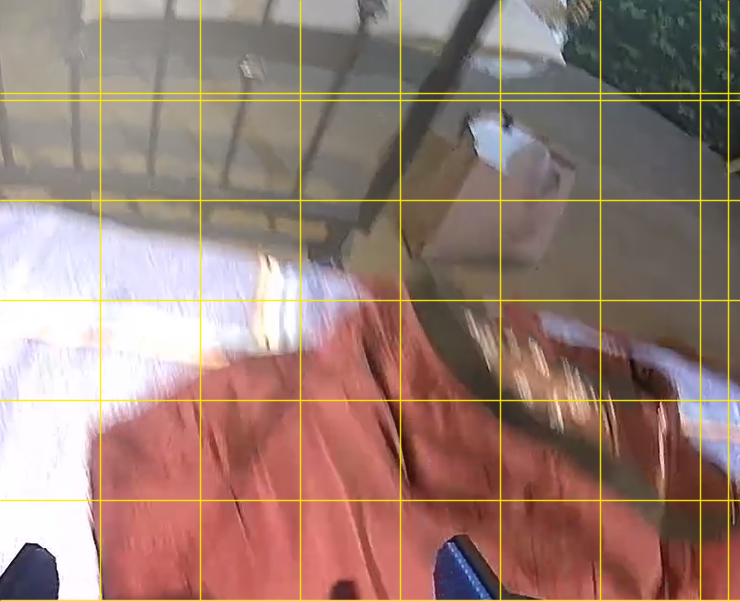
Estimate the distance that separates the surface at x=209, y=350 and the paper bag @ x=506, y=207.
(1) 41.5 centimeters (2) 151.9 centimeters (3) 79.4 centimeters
3
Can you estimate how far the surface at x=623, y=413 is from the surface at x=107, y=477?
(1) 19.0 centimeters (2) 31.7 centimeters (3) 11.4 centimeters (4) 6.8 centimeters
2
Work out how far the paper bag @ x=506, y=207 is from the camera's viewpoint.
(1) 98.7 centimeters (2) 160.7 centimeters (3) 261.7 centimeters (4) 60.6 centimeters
1
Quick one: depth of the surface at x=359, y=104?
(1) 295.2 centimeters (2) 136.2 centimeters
2
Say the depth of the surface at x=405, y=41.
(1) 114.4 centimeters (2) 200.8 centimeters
1
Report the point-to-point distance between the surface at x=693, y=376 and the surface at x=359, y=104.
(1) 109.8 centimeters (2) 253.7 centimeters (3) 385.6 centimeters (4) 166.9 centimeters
1
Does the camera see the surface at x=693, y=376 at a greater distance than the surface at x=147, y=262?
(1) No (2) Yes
2
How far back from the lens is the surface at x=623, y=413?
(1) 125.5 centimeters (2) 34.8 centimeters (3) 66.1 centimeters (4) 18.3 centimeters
2
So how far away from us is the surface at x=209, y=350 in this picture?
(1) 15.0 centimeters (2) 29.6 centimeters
2
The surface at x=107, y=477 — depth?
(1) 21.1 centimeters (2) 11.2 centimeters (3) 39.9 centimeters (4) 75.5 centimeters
1
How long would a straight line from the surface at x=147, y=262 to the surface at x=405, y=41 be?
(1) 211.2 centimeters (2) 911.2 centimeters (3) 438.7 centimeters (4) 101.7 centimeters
4
